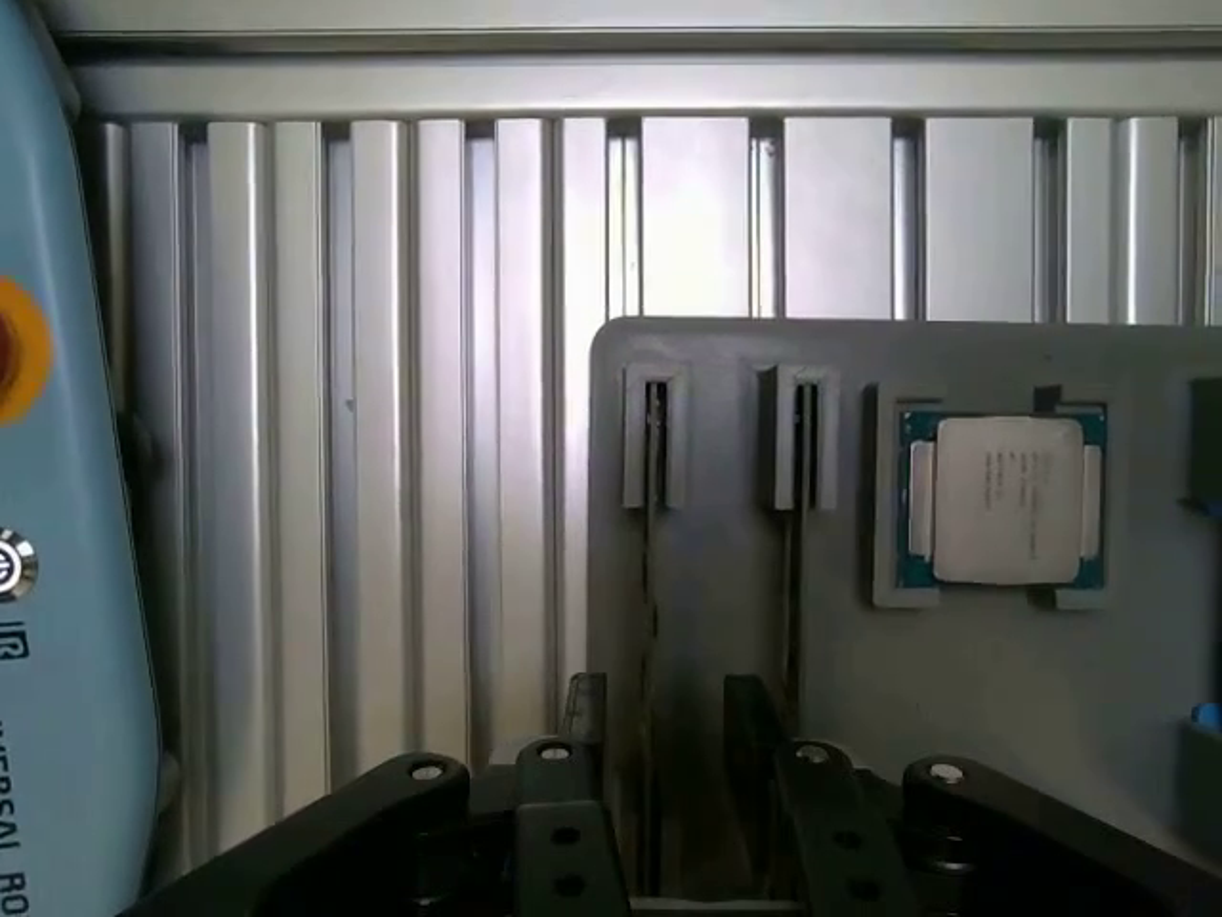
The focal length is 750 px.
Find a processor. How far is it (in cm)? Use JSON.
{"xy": [1001, 495], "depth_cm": 18.8}
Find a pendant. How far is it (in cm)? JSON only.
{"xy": [56, 574], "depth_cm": 17.2}
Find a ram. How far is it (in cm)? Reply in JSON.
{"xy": [648, 574], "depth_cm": 19.9}
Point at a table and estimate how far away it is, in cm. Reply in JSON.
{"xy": [382, 480], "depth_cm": 21.1}
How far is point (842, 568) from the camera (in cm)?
20.2
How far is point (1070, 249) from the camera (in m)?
0.21
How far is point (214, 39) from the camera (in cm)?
20.7
